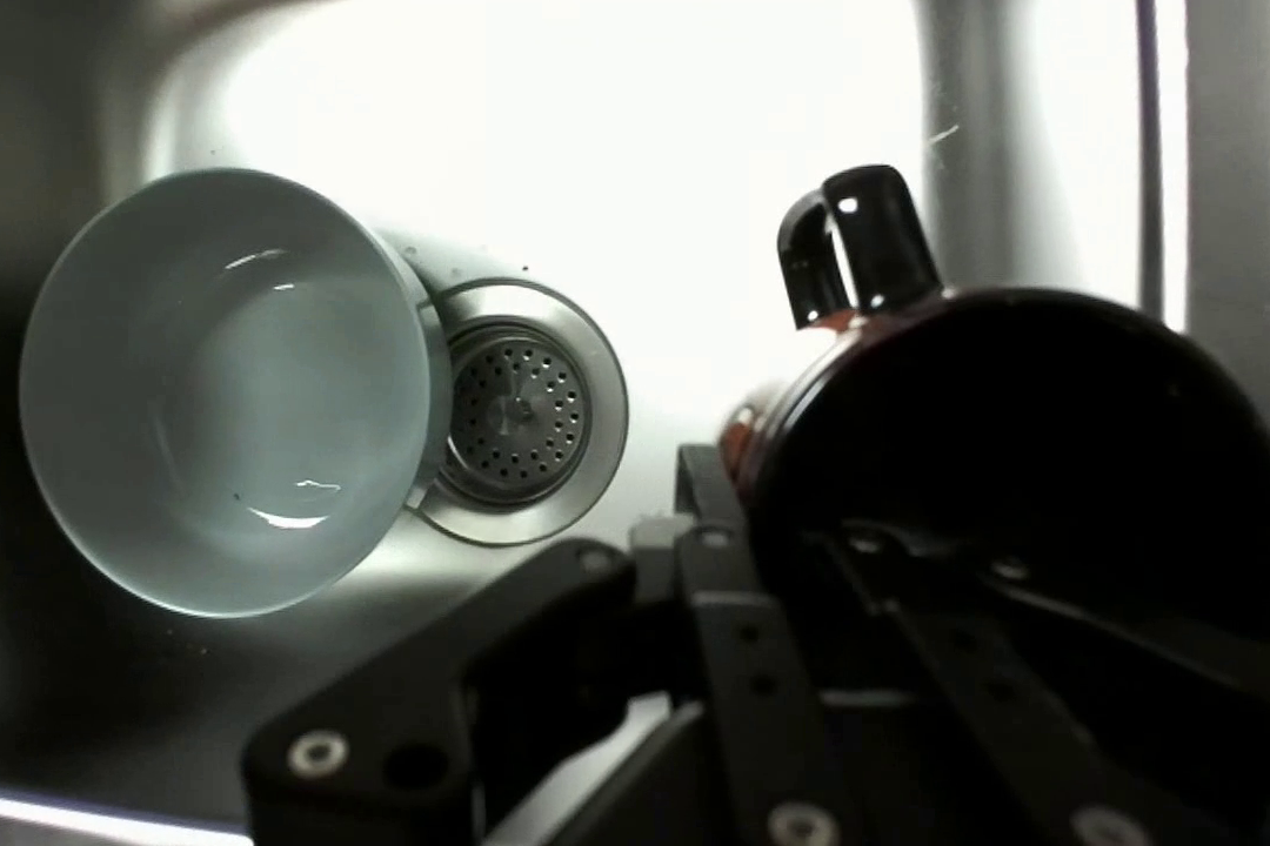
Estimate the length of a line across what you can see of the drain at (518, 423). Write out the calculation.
Physical size ≈ 8.0 cm
Edges: (513, 504), (525, 328)
Size in pixels = √((525 − 513)² + (504 − 328)²) = 176 px
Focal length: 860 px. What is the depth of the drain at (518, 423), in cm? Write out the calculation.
Depth = focal length × physical size ÷ size in pixels = 860 × 8.0 ÷ 176 = 39.1 cm
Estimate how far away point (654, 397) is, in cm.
37.2
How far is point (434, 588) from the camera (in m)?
0.399
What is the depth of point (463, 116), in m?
0.383
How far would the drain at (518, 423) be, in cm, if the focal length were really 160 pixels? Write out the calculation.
Depth = focal length × physical size ÷ size in pixels = 160 × 8.0 ÷ 176 = 7.3 cm
